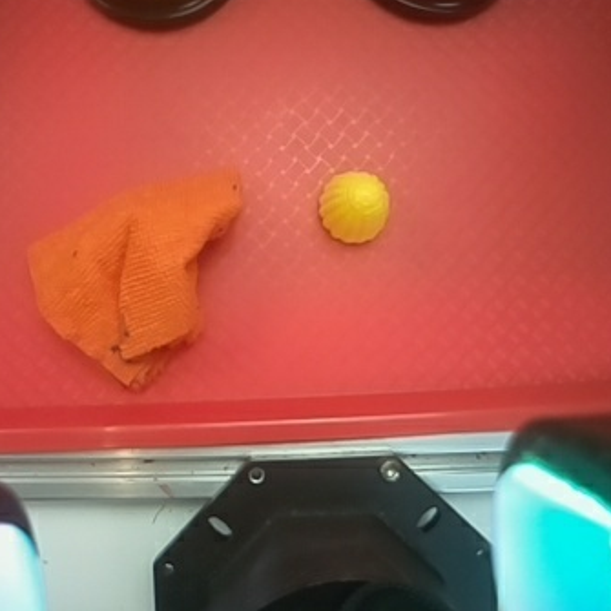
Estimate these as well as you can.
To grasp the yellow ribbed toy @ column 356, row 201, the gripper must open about 32 millimetres.
